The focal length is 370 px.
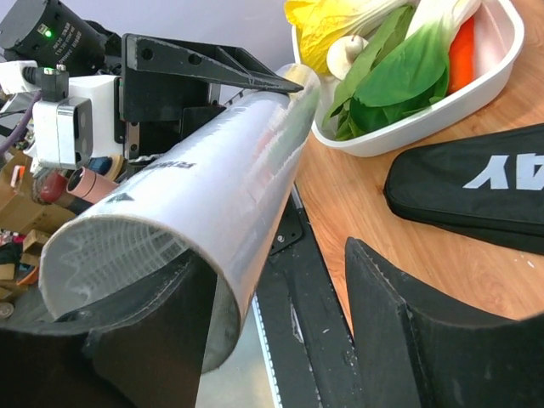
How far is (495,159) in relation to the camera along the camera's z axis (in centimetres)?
41.4

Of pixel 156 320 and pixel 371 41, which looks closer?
pixel 156 320

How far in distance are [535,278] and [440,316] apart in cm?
37.6

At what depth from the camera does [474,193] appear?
40.9cm

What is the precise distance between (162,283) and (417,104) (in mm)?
413

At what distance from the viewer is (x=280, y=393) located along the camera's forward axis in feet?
1.54

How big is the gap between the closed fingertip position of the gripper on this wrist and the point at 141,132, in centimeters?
18.3

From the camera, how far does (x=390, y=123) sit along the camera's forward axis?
1.445 feet

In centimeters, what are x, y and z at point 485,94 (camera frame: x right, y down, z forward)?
(25.6, -13.1, 42.5)

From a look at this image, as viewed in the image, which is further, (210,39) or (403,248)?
(210,39)

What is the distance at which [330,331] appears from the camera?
1.524ft

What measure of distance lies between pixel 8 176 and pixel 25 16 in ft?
11.26

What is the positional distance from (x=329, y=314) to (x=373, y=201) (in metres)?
0.17

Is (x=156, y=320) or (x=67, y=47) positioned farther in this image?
(x=67, y=47)

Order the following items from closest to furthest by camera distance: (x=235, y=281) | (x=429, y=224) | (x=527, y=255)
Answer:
(x=235, y=281)
(x=527, y=255)
(x=429, y=224)

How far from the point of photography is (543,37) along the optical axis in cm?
44.9

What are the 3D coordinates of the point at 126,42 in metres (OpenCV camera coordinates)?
(-0.096, -0.107, 0.242)

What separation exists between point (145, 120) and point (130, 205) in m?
0.19

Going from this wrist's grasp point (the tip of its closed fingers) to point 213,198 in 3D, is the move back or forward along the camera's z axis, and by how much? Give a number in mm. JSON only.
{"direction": "back", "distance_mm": 30}

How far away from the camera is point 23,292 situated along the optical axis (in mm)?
3037

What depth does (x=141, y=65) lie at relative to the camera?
245 mm

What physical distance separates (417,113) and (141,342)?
0.43m

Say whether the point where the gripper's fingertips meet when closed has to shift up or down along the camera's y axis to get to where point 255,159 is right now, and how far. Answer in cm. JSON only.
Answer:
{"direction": "up", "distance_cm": 3.7}

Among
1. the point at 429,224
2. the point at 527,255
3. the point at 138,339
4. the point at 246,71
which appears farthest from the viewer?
the point at 429,224

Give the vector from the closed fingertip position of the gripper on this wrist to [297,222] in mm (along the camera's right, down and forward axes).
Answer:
(41, 11, 413)

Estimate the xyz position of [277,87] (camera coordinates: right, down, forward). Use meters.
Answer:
(0.004, -0.085, 0.267)

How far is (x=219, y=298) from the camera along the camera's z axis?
4.93 inches
